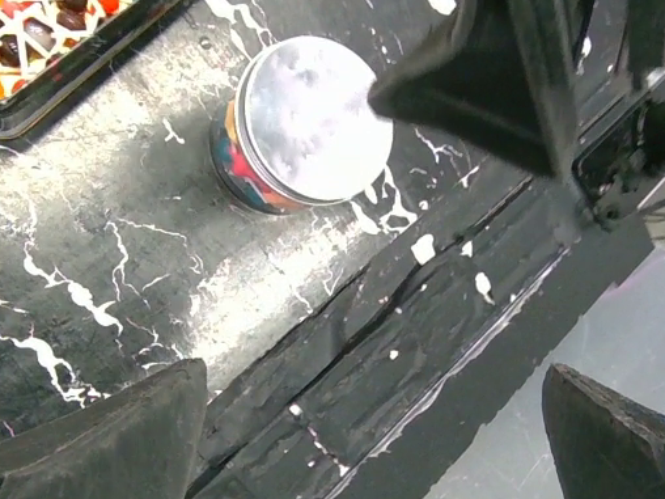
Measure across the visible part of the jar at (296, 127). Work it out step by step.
True size ≈ 7.8 cm
Endpoints: (269, 48), (323, 204)
Size in the image = √((323 - 269)² + (204 - 48)²) = 165 px
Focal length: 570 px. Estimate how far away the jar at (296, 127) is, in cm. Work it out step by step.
Distance = focal length · true size / size in the image = 570 · 7.8 / 165 = 26.9 cm
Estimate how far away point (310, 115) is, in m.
0.283
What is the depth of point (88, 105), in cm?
29.3
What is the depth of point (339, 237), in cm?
36.5
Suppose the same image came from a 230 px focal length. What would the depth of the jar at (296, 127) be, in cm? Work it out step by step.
Distance = focal length · true size / size in the image = 230 · 7.8 / 165 = 10.9 cm
